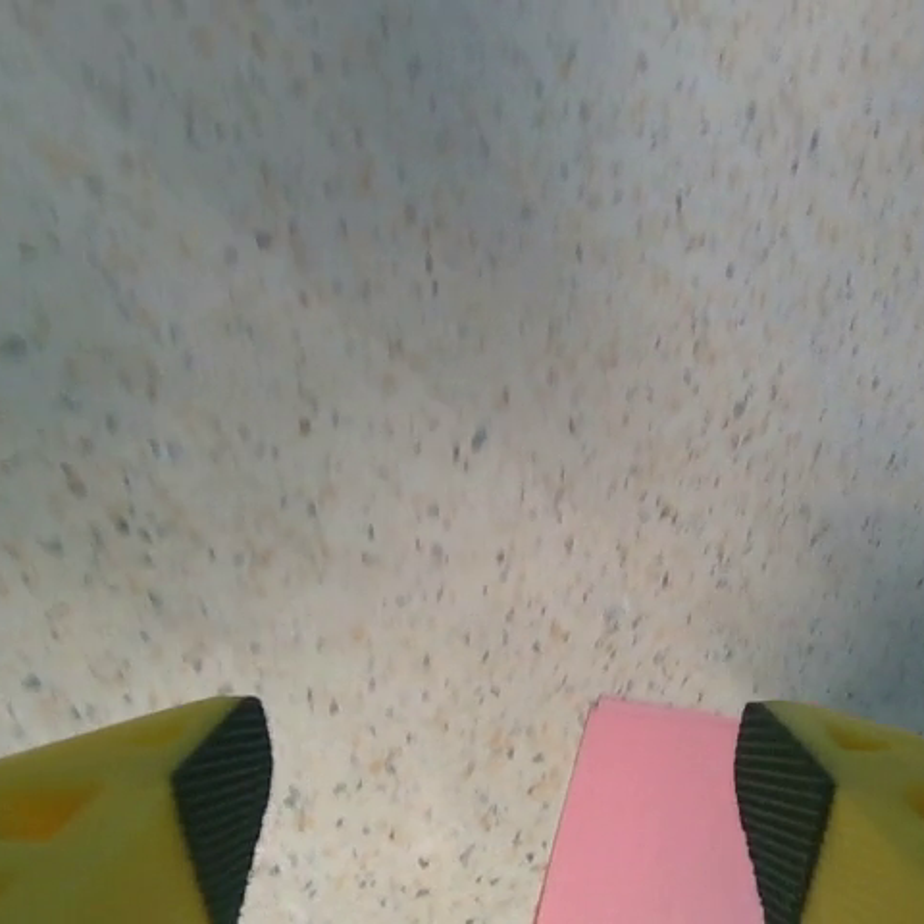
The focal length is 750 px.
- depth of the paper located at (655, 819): 214 millimeters
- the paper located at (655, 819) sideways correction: right: 45 millimeters
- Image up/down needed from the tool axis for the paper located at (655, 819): down
